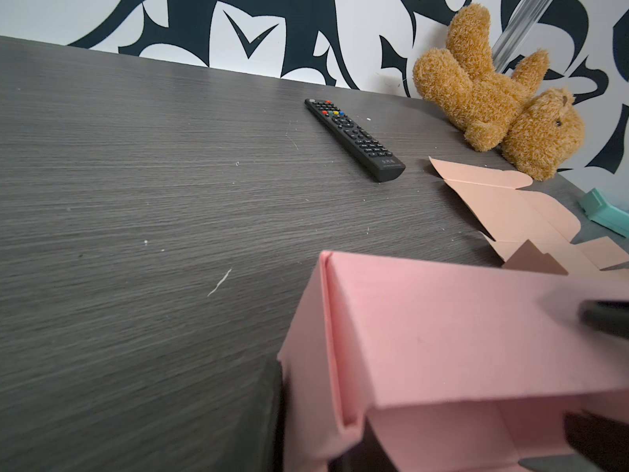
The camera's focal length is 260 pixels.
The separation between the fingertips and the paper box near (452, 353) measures 2.1 in.
